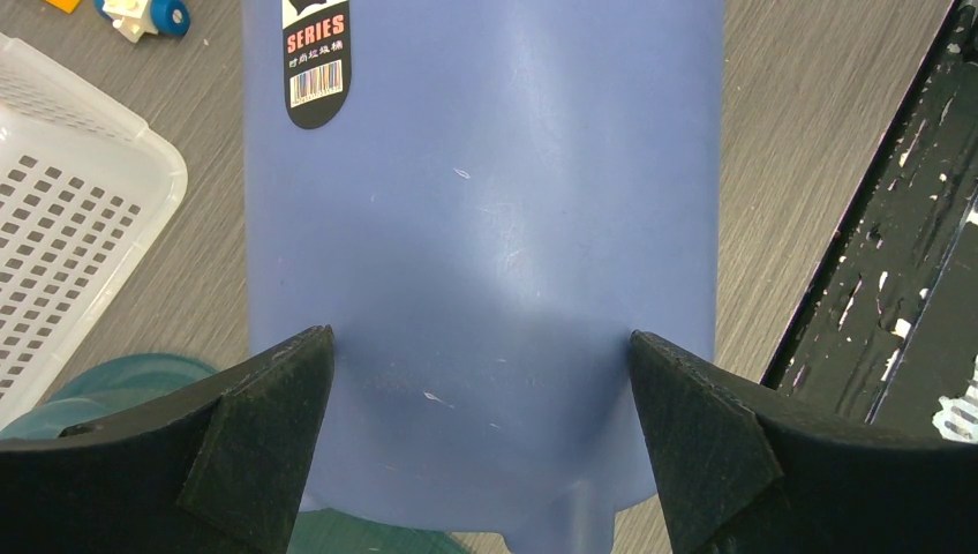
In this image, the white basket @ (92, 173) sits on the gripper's left.
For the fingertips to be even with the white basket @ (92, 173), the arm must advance 0.180 m.
